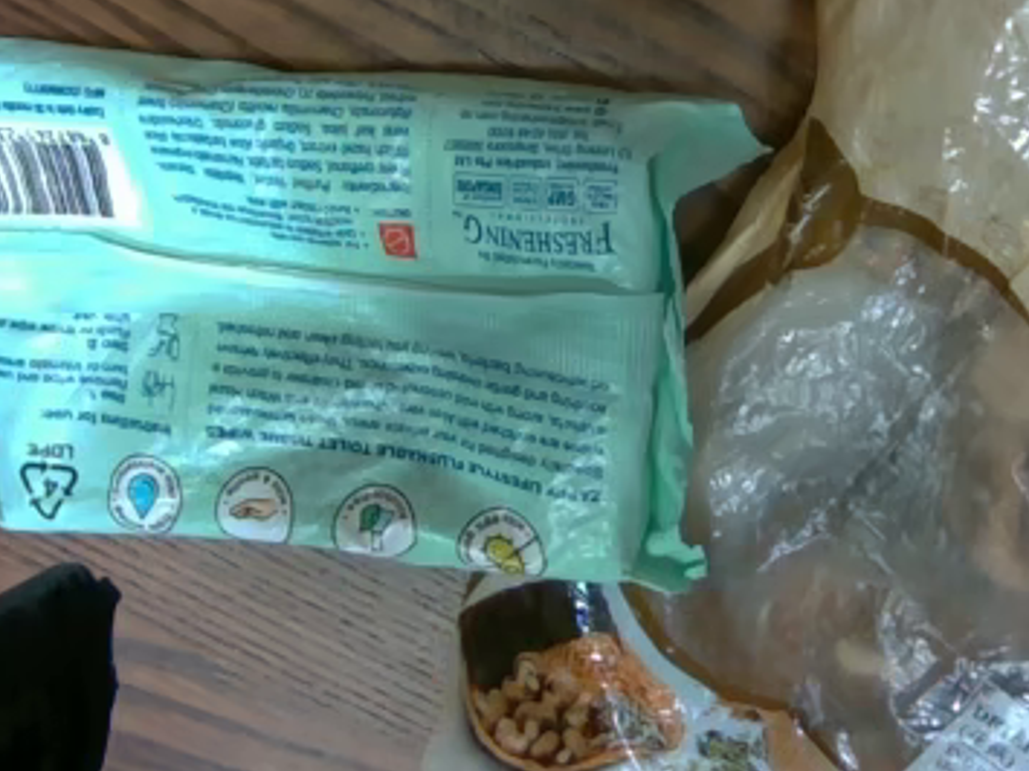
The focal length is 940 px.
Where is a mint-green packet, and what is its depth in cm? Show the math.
Location: (331, 273)
Edges: (310, 543), (352, 76)
Span in pixels = √((352 − 310)² + (543 − 76)²) = 469 px
True span ≈ 6.8 cm
Distance = focal length × true span / span in pixels = 940 × 6.8 / 469 = 13.6 cm
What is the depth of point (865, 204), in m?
0.118
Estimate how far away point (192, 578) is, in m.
0.181
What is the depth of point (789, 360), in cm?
12.9
